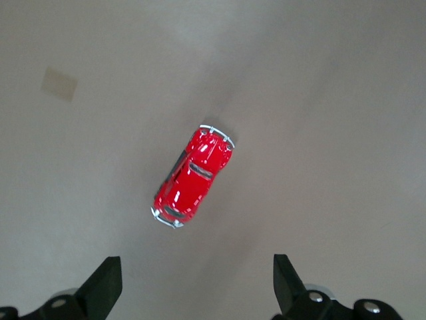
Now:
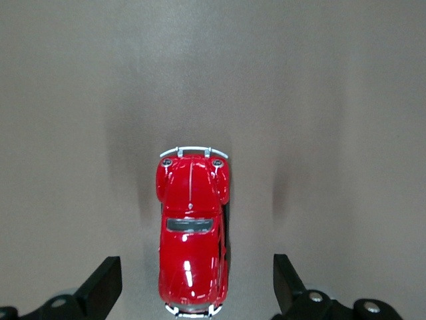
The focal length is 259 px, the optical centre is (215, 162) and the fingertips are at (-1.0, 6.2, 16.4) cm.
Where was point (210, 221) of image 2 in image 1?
[210, 174]
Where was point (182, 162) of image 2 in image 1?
[211, 137]
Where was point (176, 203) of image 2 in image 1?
[199, 157]
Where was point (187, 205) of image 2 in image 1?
[204, 160]
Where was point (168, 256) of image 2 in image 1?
[178, 182]
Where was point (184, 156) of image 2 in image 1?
[213, 134]
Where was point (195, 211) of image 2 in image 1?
[206, 165]
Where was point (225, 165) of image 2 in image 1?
[232, 150]
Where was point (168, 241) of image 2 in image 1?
[183, 174]
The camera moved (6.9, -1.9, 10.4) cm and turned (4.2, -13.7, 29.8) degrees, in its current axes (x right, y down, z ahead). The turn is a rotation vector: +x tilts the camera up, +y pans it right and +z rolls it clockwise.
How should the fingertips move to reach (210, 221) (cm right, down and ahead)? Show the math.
Same point in image 1: (210, 174)
Lens distortion: small
With the camera's turn undone = (210, 174) rotated by (-4.2, 13.7, -29.8) degrees = (282, 178)
Disparity in x = 282 − 210 = 72 px
Pixels from centre = 282 − 215 = 67 px
Depth = (focal length × move right − pixels from centre × move ahead) ÷ disparity = (259 × 6.9 − 67 × 10.4) ÷ 72 = (1787.1 − 696.8) ÷ 72 = 1090.3 ÷ 72 = 15.1 cm
Right of the camera = (x − centre x) × depth ÷ focal length = (210 − 215) × 15.1 ÷ 259 = -0.3 cm
Down from the camera = (y − centre y) × depth ÷ focal length = (221 − 162) × 15.1 ÷ 259 = 3.4 cm
Offset = (right, down, depth) − fingertips = (-0.3, 3.4, 15.1) − (-1.0, 6.2, 16.4) = (0.7, -2.8, -1.3) cm
Between the fingers? no
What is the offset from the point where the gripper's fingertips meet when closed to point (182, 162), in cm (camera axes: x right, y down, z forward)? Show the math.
Same point in image 1: (211, 137)
Lens distortion: small
With the camera's turn undone = (211, 137) rotated by (-4.2, 13.7, -29.8) degrees = (264, 144)
Disparity in x = 264 − 182 = 82 px
Pixels from centre = 264 − 215 = 49 px
Depth = (focal length × move right − pixels from centre × move ahead) ÷ disparity = (259 × 6.9 − 49 × 10.4) ÷ 82 = (1787.1 − 509.6) ÷ 82 = 1277.5 ÷ 82 = 15.6 cm
Right of the camera = (x − centre x) × depth ÷ focal length = (182 − 215) × 15.6 ÷ 259 = -2.0 cm
Down from the camera = (y − centre y) × depth ÷ focal length = (162 − 162) × 15.6 ÷ 259 = 0.0 cm
Offset = (right, down, depth) − fingertips = (-2.0, 0.0, 15.6) − (-1.0, 6.2, 16.4) = (-1.0, -6.2, -0.8) cm
Between the fingers? no
